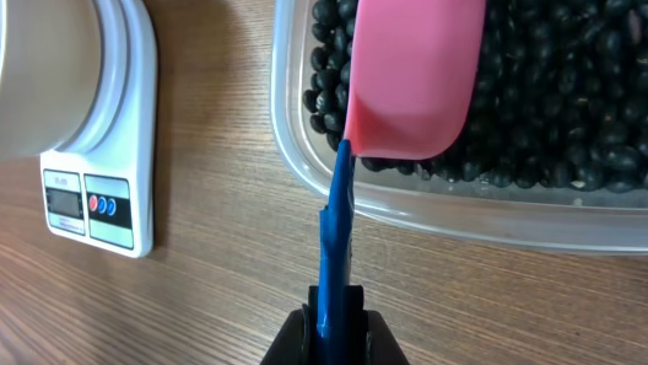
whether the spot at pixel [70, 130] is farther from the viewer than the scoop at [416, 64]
Yes.
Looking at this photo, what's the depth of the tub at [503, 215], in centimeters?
About 11.4cm.
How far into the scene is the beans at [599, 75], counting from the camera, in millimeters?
About 139mm.
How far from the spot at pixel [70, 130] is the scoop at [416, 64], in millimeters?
About 268mm.
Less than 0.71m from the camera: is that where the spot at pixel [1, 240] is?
Yes.
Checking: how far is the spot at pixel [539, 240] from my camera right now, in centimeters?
About 10.9cm.
